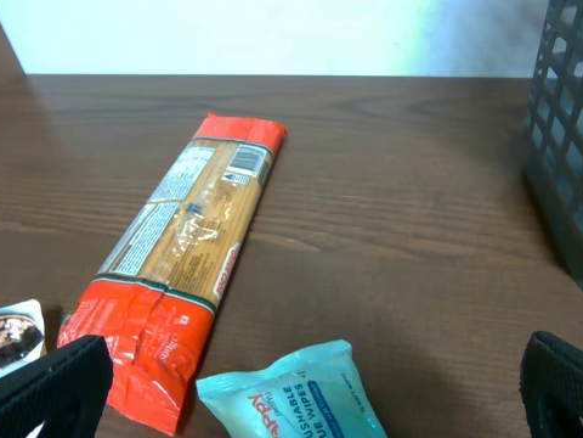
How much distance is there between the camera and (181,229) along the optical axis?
29.1 centimetres

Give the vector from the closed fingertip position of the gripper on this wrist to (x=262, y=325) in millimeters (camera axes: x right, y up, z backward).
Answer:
(-19, -35, -160)

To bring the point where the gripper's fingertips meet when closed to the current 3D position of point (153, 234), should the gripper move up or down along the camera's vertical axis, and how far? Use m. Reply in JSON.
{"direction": "up", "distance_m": 0.023}

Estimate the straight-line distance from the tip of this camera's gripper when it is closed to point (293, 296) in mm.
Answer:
178

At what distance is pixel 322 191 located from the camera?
36.1cm

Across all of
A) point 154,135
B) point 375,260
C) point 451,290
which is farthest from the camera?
point 154,135

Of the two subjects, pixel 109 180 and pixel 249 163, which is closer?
pixel 249 163

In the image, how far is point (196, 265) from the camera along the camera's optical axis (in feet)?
0.881

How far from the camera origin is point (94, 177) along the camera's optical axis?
40.0 cm

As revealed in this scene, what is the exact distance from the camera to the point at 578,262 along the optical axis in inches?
10.09

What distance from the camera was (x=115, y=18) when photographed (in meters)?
0.571

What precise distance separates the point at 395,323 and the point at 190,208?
17.4 centimetres

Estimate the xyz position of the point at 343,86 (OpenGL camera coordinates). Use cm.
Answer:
(7.1, 18.0, -53.7)

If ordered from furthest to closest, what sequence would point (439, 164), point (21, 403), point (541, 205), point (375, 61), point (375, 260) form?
point (375, 61) → point (439, 164) → point (541, 205) → point (375, 260) → point (21, 403)

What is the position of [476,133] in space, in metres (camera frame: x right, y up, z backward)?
(0.201, 0.093, -0.424)

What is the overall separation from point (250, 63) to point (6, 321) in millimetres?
463

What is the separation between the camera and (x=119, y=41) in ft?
1.939

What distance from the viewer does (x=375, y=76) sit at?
0.561 meters

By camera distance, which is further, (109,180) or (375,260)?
(109,180)

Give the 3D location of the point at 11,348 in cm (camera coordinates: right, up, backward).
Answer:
(-16.5, -7.6, -23.3)

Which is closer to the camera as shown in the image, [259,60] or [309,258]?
[309,258]

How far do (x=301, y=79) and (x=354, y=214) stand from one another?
304mm

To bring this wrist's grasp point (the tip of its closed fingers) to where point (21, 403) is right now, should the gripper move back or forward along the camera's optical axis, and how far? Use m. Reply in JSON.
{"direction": "back", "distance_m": 0.024}

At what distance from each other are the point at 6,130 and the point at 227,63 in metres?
0.302

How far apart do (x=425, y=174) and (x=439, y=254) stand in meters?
0.106

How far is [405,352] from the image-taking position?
235 mm

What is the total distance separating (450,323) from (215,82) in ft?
1.535
